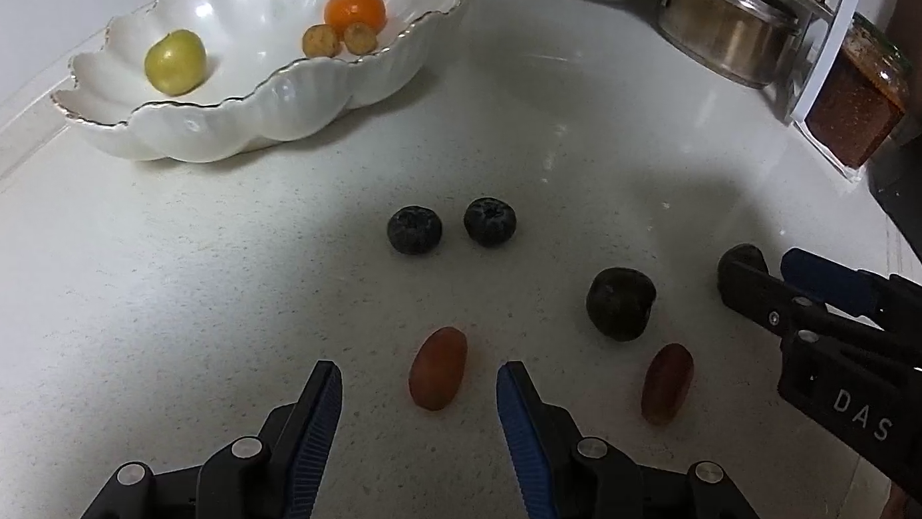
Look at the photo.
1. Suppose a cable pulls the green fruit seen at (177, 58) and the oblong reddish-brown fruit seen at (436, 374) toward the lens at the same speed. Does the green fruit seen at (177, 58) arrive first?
no
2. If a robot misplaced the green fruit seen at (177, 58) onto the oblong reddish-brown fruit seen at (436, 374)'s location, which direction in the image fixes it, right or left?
left
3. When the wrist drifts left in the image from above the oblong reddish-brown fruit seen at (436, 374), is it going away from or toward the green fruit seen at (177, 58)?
toward
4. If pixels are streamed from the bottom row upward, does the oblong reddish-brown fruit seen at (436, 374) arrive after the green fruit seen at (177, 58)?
no
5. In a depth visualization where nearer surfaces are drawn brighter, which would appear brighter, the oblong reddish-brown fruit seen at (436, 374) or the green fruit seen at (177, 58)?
the oblong reddish-brown fruit
